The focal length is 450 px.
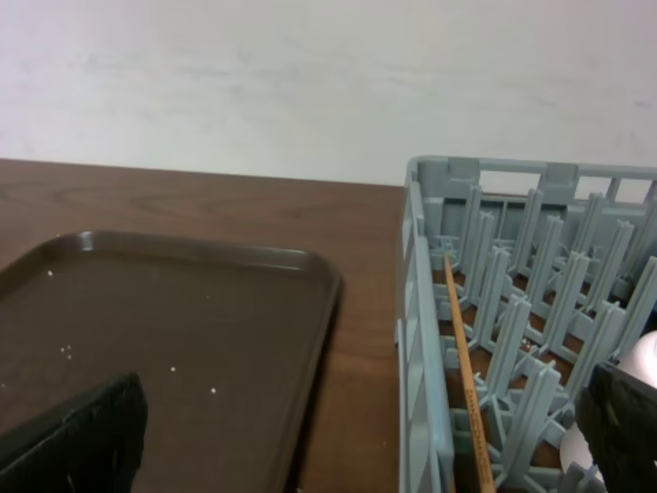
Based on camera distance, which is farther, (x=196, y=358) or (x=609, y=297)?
(x=609, y=297)

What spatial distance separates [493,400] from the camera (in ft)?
0.915

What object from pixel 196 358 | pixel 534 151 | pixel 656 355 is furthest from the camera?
pixel 534 151

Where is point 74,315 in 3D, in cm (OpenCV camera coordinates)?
(-21.0, 5.7, 37.9)

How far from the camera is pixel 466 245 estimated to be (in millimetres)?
409

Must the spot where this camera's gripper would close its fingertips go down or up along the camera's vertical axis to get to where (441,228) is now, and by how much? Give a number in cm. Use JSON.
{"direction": "up", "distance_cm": 5.3}

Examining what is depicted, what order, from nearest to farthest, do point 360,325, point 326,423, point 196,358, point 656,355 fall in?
point 656,355, point 326,423, point 196,358, point 360,325

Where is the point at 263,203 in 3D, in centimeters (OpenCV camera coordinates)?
(-8.1, -5.4, 56.5)

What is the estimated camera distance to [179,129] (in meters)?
0.627

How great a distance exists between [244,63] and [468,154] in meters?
0.312

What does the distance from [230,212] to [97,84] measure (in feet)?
0.901

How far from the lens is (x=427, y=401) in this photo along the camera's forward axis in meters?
0.181

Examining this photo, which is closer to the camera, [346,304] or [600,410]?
[600,410]

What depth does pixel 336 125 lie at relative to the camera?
58.6 cm

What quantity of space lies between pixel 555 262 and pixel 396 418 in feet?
0.694

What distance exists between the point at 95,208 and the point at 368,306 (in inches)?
14.52

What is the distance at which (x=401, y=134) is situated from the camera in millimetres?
577

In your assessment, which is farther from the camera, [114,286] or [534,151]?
[534,151]

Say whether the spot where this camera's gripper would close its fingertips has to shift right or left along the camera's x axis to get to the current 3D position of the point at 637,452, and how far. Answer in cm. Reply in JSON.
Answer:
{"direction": "right", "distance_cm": 4.9}

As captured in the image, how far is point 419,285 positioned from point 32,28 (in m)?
0.634

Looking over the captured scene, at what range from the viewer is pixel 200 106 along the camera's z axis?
0.606 m

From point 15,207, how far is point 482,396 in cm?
56.6

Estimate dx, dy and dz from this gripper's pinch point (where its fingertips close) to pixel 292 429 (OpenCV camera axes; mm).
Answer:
(-28, 80, 184)

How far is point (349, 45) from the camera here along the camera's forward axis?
21.16 inches

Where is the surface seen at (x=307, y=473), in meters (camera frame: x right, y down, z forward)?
(-0.012, 0.131, 0.258)

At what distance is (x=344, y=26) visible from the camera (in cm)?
52.9

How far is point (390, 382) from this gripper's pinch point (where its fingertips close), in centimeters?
23.3
